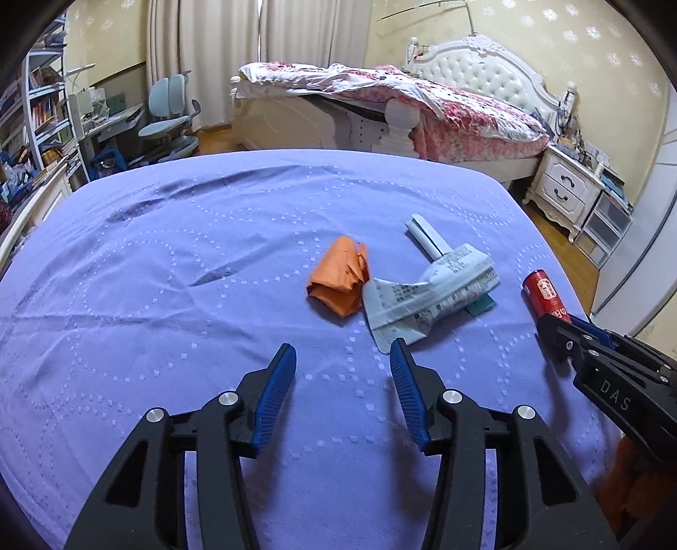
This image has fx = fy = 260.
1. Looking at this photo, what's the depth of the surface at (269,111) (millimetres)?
1165 millimetres
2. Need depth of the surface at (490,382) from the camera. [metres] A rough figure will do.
0.12 metres
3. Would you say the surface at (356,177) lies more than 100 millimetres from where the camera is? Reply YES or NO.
YES
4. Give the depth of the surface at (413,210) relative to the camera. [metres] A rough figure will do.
0.23 metres
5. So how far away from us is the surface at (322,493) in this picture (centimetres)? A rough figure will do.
9 centimetres
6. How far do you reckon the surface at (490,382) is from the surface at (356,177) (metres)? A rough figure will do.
0.23 metres
